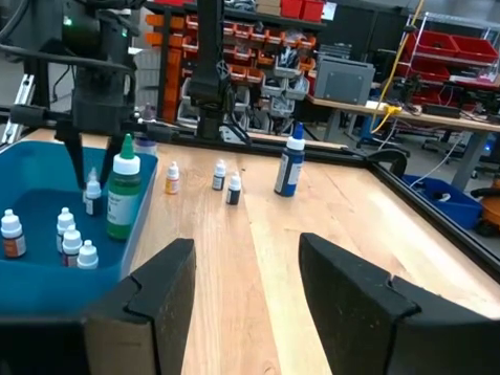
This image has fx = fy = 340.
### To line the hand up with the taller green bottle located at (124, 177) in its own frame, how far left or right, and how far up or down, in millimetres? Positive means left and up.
[+104, -55]

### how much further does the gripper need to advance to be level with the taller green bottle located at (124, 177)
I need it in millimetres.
230

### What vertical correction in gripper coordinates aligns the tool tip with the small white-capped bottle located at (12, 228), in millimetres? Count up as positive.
-88

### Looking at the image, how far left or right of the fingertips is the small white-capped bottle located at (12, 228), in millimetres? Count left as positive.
+199

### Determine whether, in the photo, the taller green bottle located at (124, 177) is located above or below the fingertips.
above

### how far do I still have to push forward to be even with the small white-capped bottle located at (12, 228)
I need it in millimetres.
182

